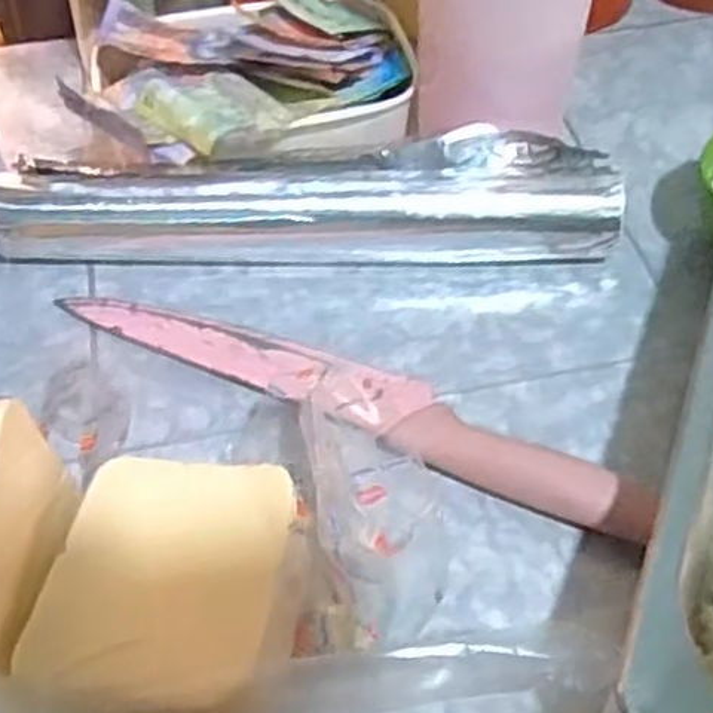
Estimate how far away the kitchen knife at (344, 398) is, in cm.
42.2
